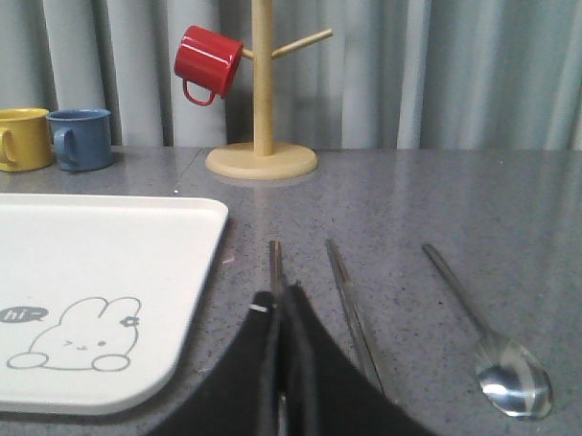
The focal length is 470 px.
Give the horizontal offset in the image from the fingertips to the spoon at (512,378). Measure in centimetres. 12.3 centimetres right to line up with the spoon at (512,378).
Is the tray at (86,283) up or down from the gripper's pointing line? To aim directly at the tray at (86,283), the end effector must shift, in its own frame, down.
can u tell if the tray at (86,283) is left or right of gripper Going by the photo, left.
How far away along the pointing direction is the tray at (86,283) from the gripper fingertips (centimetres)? Something like 19.9 centimetres.
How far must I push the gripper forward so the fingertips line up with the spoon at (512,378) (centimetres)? 10.4 centimetres or so.
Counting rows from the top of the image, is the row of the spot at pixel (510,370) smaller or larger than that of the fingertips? The row number is larger for the spot at pixel (510,370).
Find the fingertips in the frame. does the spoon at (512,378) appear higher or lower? In the frame, the spoon at (512,378) appears lower than the fingertips.
